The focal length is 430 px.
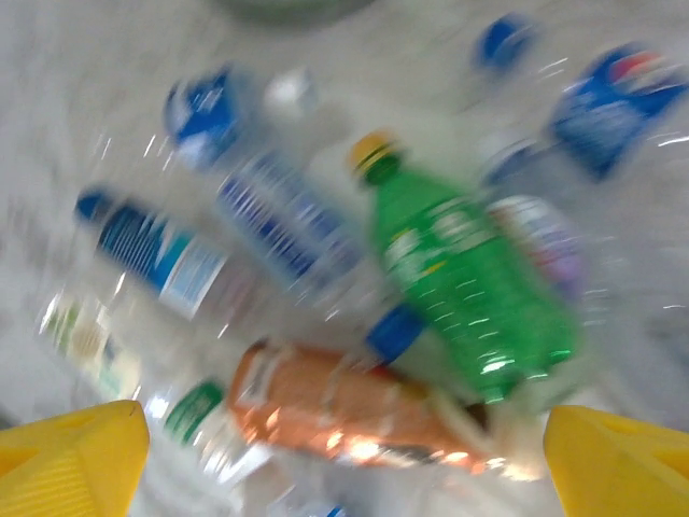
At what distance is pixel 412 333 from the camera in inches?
8.90

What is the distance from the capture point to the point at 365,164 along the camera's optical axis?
0.809 ft

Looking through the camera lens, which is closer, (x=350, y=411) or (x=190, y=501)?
(x=350, y=411)

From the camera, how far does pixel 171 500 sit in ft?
0.95

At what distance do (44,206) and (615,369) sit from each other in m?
0.45

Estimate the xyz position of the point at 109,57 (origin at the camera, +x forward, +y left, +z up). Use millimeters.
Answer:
(387, 217, 188)

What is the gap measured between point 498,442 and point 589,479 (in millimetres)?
141

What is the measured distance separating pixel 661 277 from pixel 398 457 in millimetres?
171

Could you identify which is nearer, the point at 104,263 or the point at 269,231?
the point at 269,231

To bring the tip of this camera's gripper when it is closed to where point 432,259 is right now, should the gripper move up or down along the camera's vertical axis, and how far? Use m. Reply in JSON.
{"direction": "up", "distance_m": 0.037}

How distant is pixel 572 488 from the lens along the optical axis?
3.31 inches

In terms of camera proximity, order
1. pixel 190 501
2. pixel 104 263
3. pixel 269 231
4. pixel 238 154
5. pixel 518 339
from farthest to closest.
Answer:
pixel 104 263
pixel 190 501
pixel 238 154
pixel 269 231
pixel 518 339

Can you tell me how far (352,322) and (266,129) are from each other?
13.6cm

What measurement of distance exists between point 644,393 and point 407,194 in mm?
163

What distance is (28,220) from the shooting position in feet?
1.24

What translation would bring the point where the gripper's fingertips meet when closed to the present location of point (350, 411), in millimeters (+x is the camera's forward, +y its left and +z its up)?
(116, -2, -38)

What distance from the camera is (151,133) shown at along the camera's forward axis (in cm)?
35.4

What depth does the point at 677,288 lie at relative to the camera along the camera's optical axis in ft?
0.73

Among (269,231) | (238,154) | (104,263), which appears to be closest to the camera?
(269,231)

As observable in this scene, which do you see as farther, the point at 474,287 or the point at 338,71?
the point at 338,71

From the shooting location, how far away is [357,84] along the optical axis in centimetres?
30.7

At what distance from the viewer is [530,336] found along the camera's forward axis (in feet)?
0.64

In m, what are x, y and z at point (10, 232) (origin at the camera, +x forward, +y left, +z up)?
(0.381, 0.303, 0.027)

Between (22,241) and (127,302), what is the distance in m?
0.14

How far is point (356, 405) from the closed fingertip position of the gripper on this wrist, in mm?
122

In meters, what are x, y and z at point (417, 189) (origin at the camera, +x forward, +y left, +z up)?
(0.222, -0.038, 0.038)

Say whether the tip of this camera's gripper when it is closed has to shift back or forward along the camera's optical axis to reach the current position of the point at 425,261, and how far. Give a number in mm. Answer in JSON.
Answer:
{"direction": "forward", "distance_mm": 117}
